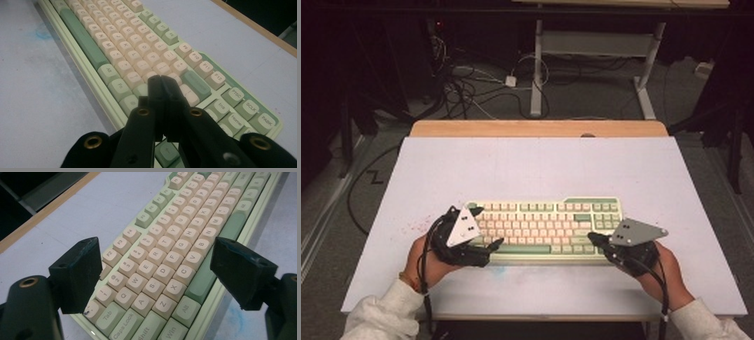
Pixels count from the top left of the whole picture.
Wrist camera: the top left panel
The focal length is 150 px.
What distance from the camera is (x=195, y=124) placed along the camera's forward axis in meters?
0.064

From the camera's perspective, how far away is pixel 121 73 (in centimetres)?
16.8

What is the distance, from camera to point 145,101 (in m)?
0.085

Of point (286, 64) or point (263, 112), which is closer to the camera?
point (263, 112)

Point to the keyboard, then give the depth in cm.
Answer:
(147, 52), 19.2 cm

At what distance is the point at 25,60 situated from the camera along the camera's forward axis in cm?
18.4

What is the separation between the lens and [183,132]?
72 mm

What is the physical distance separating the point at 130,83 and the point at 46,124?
91 millimetres

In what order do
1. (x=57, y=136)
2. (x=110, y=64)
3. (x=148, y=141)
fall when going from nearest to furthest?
(x=148, y=141)
(x=57, y=136)
(x=110, y=64)

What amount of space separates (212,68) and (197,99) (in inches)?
1.85

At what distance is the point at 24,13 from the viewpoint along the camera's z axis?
0.234 meters

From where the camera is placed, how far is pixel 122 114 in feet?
0.478

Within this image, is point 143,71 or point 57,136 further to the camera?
point 143,71

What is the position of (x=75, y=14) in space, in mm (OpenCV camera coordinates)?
(-103, -100, 216)

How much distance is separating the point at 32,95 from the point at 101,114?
0.247ft

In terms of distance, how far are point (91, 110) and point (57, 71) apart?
69 millimetres

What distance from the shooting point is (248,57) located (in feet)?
0.935

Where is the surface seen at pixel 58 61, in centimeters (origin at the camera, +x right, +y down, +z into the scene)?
(-11.4, -2.9, 19.3)
